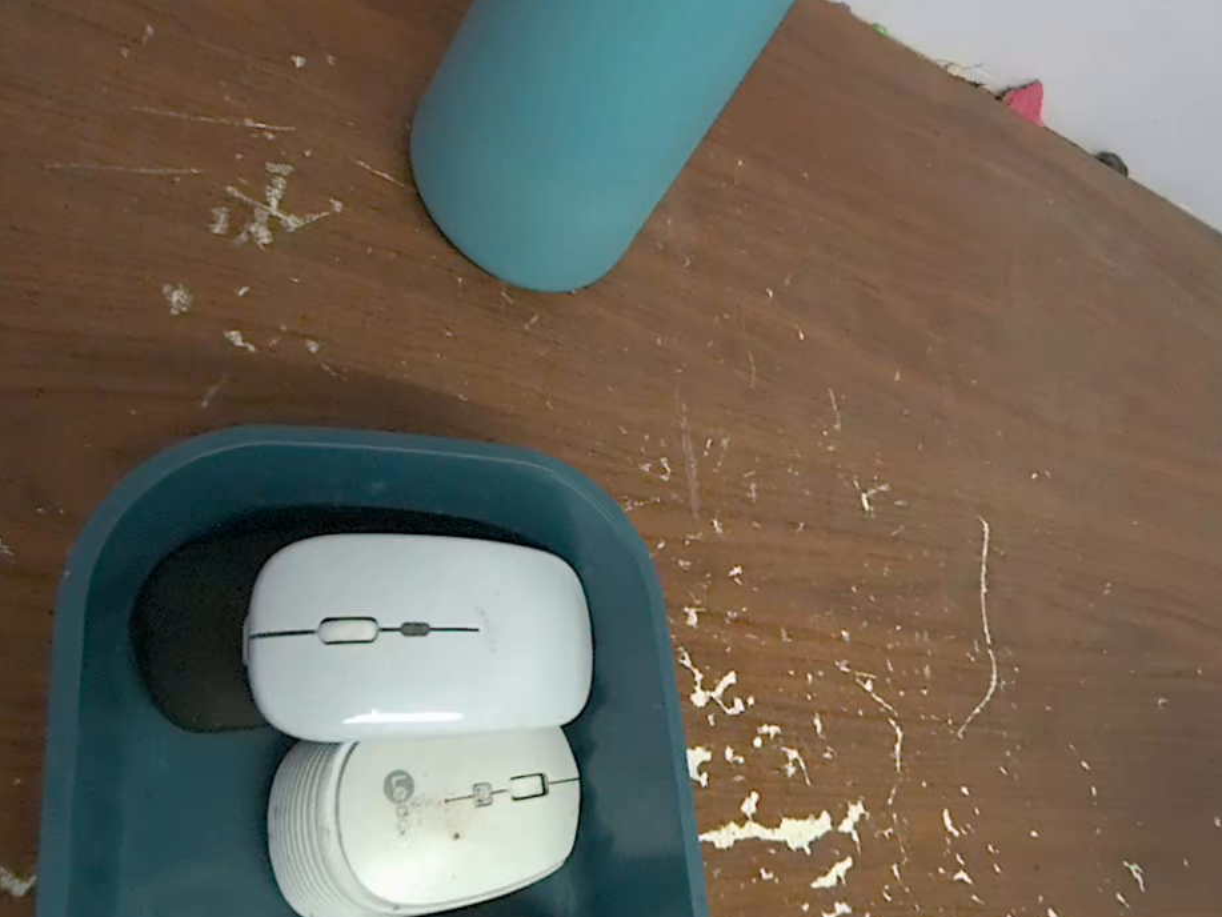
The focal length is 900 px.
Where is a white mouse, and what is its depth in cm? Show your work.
Pixel: (397, 635)
Opposite edges: (244, 638), (589, 638)
Size in the image = 589 - 244 = 345 px
Real size ≈ 10.3 cm
Depth = focal length * real size / size in the image = 900 * 10.3 / 345 = 26.9 cm
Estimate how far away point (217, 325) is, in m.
0.308
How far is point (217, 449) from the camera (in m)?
0.232
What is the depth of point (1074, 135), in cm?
72.5
